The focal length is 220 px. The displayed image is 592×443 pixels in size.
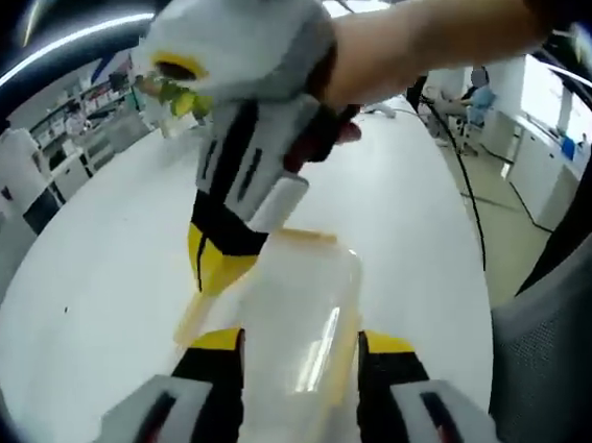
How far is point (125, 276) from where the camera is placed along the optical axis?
0.813 ft

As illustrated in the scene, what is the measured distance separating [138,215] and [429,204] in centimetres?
52.9

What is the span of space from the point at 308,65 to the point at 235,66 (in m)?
0.030

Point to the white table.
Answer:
[97, 284]

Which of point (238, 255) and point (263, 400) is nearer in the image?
point (238, 255)

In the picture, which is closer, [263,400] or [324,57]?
[324,57]

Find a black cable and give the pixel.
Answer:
(473, 199)

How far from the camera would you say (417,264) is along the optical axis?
233mm

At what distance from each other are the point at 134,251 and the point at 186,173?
22.8cm

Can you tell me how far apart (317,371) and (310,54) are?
0.719 feet

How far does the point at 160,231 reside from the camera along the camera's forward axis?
312 millimetres

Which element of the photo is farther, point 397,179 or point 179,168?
point 179,168

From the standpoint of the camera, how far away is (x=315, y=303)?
21.2 cm

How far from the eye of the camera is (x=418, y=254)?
0.242 m

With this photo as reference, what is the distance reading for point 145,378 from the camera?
5.75 inches

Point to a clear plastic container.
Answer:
(297, 304)

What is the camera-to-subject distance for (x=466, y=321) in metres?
0.168

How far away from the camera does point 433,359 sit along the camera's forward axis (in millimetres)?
149

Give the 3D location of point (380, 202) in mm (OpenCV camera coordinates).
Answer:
(128, -29, 319)

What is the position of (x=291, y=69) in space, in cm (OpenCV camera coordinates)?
(-0.2, -6.0, 7.2)
